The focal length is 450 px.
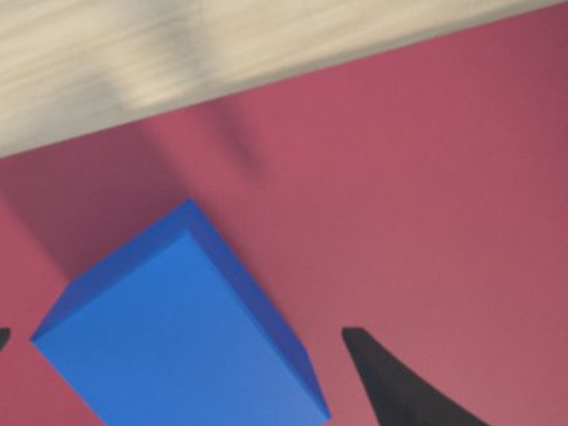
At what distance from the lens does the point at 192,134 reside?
0.498ft

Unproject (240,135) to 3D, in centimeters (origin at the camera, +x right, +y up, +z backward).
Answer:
(-1.5, 2.7, -15.5)

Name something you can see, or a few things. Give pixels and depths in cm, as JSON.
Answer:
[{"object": "block", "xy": [182, 352], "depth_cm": 13.0}]

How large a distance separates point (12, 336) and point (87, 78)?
9.9 centimetres

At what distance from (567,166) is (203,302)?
0.466 feet

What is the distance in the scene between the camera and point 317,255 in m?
0.172

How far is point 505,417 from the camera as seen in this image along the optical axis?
0.672ft

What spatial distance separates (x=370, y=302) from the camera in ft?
0.593

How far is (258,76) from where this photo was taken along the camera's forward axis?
0.502 ft

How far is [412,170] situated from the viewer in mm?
169

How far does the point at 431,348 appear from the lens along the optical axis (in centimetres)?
19.1

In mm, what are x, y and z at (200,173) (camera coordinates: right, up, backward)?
(-30, 14, -156)

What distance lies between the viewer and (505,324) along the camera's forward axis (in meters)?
0.193
